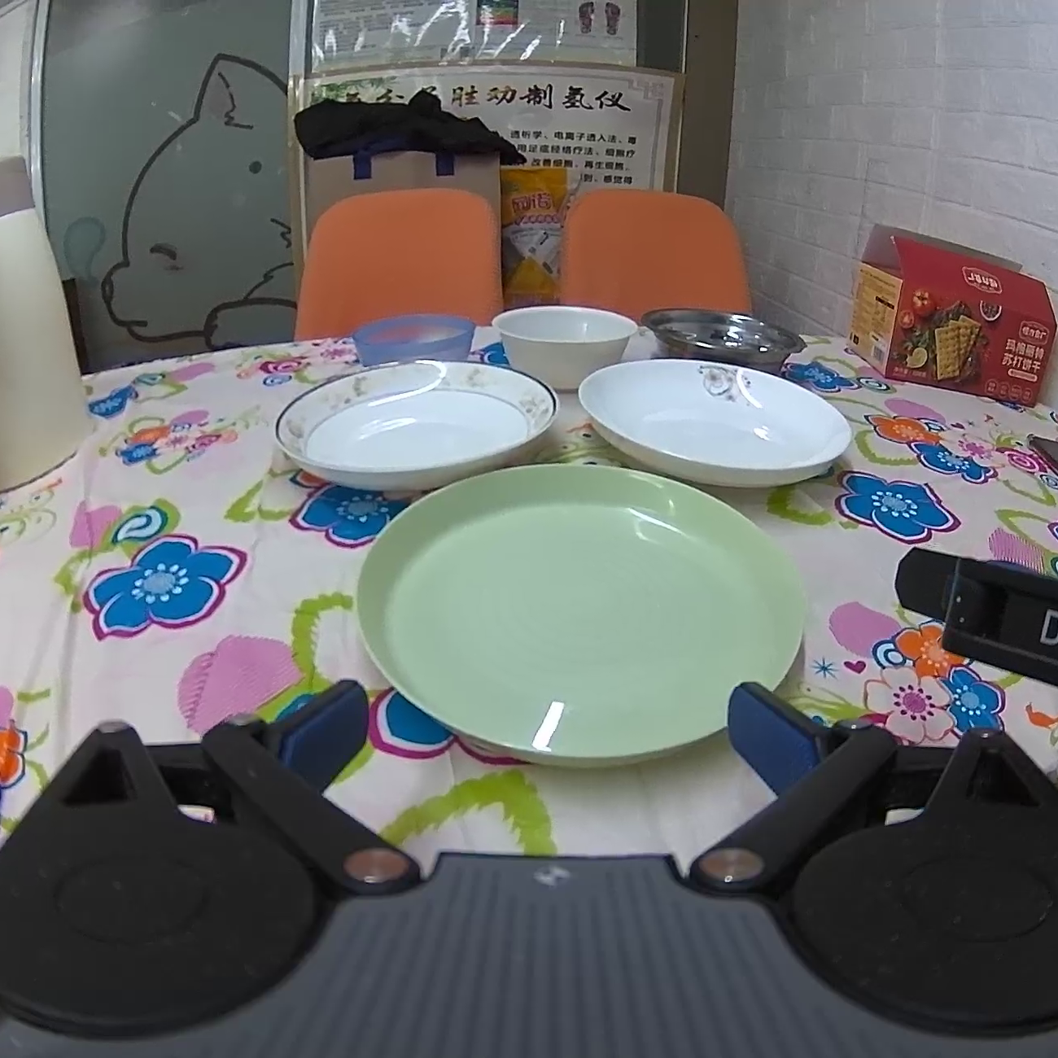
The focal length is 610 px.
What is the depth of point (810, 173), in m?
0.976
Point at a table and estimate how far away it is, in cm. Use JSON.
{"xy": [157, 587], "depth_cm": 25.1}
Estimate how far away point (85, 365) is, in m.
1.302
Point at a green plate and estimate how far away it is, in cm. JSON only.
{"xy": [580, 603], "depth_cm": 25.8}
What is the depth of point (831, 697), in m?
0.214
